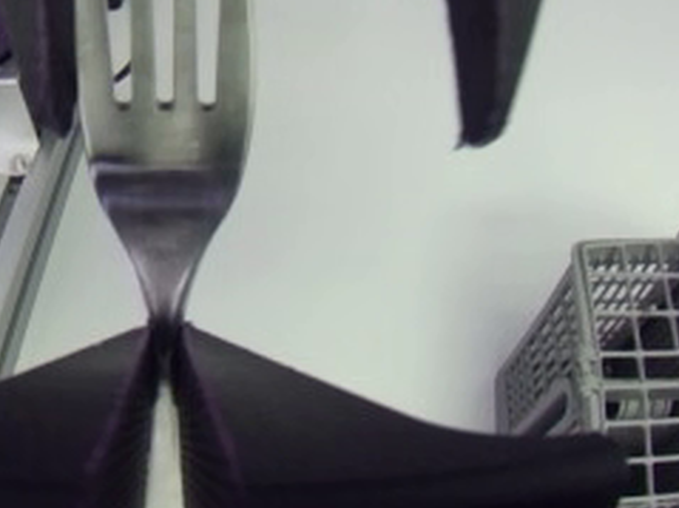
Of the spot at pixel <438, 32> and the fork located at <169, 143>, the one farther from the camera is the spot at pixel <438, 32>.
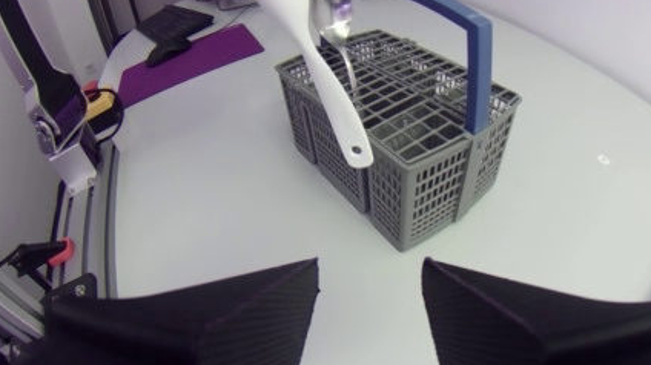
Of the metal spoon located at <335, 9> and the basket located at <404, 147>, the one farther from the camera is the metal spoon.
